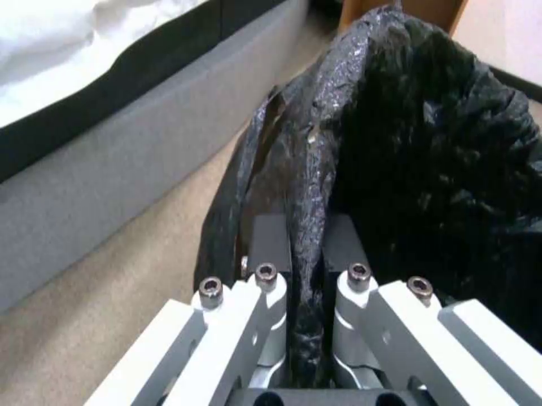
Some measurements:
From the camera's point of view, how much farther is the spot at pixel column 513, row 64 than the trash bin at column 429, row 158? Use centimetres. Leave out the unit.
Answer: 97.1
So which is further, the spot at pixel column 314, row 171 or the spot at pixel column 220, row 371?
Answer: spot at pixel column 314, row 171
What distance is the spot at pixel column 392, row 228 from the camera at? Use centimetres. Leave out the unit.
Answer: 21.7
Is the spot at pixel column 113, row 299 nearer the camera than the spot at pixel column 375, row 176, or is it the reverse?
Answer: spot at pixel column 375, row 176
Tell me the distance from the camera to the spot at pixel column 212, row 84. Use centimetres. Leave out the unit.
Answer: 59.2
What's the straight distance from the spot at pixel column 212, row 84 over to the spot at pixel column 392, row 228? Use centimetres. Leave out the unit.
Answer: 48.5
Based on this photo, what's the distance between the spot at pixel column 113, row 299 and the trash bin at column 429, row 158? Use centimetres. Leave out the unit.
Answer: 48.3
